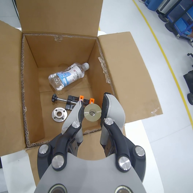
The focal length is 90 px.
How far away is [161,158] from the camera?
45.14 inches

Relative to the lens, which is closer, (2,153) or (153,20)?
(2,153)

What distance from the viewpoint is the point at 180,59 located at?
7.050 feet

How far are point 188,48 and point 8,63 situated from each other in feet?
13.172

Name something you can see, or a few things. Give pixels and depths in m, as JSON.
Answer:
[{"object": "bottle", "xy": [67, 75], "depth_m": 0.328}]

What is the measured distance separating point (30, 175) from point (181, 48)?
3.680 m

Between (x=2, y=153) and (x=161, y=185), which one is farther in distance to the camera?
(x=161, y=185)

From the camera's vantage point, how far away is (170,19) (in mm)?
2332

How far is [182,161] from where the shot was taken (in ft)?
4.071

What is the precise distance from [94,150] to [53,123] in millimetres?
201

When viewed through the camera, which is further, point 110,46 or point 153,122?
point 153,122

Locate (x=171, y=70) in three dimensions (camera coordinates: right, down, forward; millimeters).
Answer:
(1555, -535, 1845)

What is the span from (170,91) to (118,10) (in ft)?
6.563

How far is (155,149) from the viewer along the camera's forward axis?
115.8 cm

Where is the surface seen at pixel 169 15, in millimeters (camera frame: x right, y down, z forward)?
(2071, -2289, 2360)

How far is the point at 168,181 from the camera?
107.6cm

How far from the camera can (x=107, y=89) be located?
0.288 metres

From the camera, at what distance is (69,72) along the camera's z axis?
33.4 centimetres
